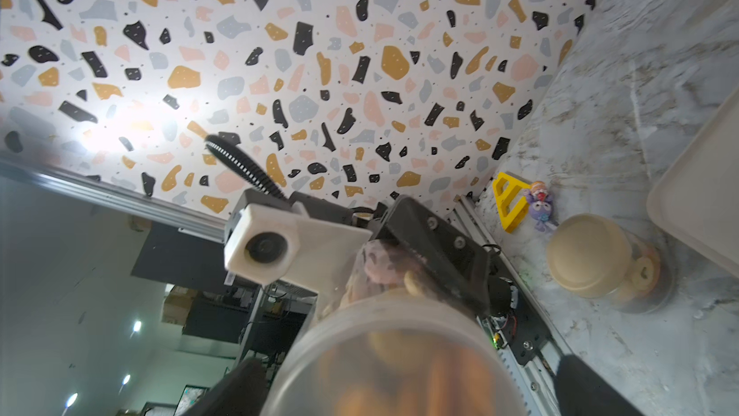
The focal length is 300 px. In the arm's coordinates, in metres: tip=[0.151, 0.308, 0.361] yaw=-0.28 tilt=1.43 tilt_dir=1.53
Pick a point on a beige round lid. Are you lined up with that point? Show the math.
Beige round lid: at (588, 255)
Going straight down, the gripper lands at: (412, 372)
Error right in the image ≈ -0.034 m (measured parallel to the ground, though from here the point appears right of the landing spot)
Error up in the image ≈ 0.158 m
Image right, in the arm's axes = (cos(yaw), sin(yaw)) = (cos(-0.28), sin(-0.28)) = (0.961, -0.276)
Image up, in the arm's axes = (-sin(yaw), cos(yaw)) = (0.276, 0.961)
Move = error right * image right + error up * image up = -0.034 * (0.961, -0.276) + 0.158 * (0.276, 0.961) = (0.011, 0.161) m
New position = tip + move = (0.151, 0.308) + (0.011, 0.161) = (0.162, 0.469) m
Length of the move = sqrt(0.011^2 + 0.161^2) = 0.161 m
Lined up (within 0.02 m)? 0.161 >= 0.02, so no
